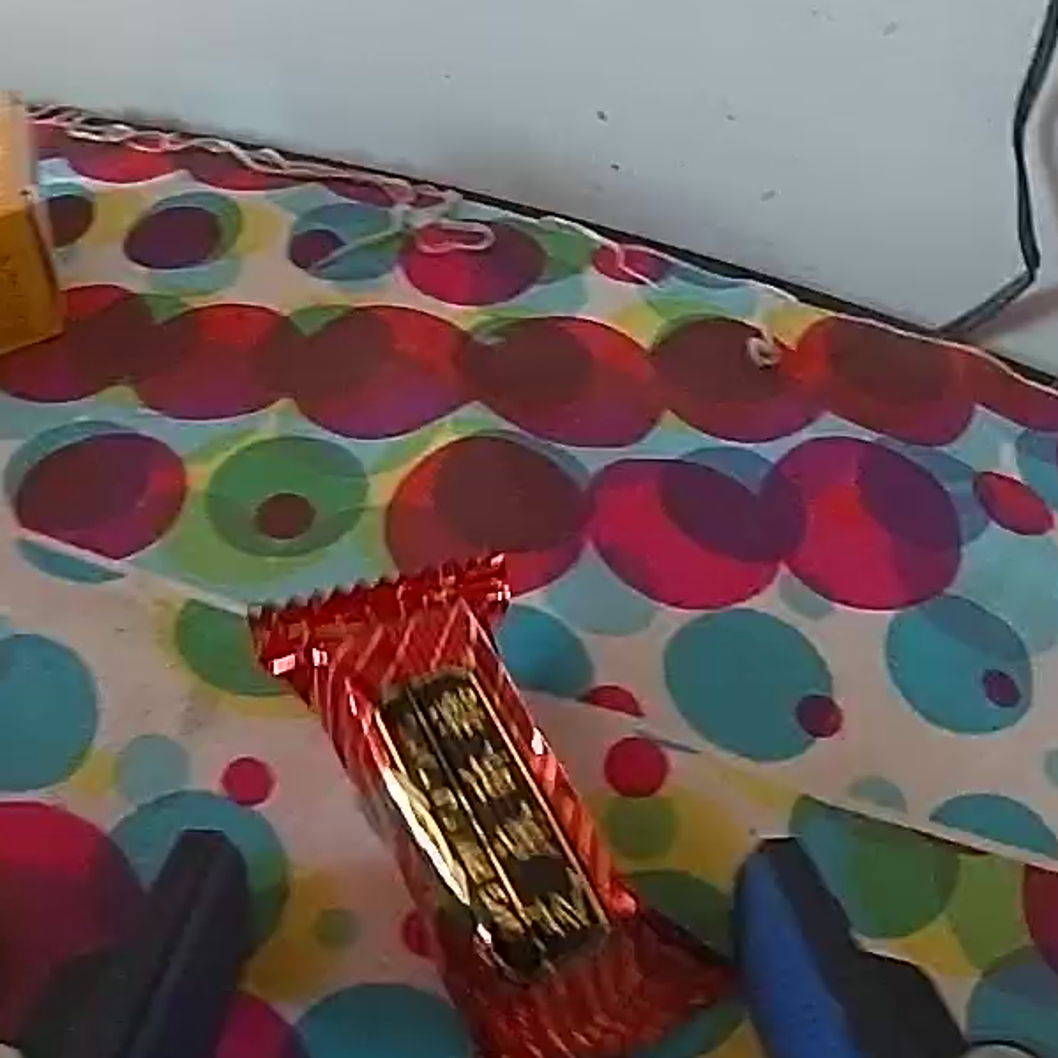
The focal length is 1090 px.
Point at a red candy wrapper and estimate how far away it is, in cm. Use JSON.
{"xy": [564, 974], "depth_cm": 10.9}
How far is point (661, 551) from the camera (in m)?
0.160
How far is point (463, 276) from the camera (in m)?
0.199
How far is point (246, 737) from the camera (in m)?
0.139
